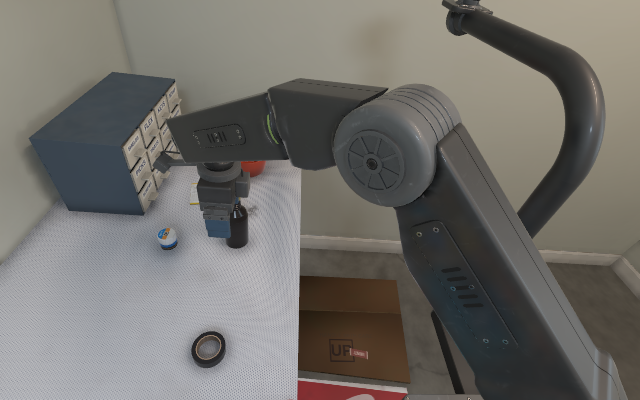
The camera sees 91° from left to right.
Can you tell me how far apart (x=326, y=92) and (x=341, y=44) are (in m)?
0.940

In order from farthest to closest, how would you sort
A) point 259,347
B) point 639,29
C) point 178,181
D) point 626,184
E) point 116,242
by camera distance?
point 626,184 → point 639,29 → point 178,181 → point 116,242 → point 259,347

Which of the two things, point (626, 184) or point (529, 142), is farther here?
point (626, 184)

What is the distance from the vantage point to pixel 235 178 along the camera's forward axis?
52.5cm

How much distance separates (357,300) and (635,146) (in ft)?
4.672

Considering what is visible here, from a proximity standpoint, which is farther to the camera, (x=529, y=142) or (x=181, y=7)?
(x=529, y=142)

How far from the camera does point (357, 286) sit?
159.9 centimetres

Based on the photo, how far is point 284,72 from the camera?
1.121 meters

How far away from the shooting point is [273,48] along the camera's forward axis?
106.6 centimetres

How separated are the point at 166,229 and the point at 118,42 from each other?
712 mm

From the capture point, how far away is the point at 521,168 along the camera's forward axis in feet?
4.751

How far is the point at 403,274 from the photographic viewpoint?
171.1 centimetres

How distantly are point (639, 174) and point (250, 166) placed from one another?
1.825 metres

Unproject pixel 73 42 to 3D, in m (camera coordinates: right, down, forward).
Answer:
(-0.633, -0.404, 0.804)

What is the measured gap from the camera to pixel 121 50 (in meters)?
1.028

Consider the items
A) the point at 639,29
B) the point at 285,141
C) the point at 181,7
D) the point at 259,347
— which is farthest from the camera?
the point at 639,29

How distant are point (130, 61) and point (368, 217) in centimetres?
120.3

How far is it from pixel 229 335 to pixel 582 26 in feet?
4.671

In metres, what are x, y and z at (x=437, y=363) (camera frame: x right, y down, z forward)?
(0.516, 0.717, 1.374)

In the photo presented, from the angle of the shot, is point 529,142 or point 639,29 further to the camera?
point 529,142

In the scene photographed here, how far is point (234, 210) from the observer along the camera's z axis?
681 millimetres

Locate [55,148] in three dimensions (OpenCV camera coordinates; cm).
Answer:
(-54.8, -10.7, 64.9)

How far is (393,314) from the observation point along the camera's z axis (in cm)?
150.8
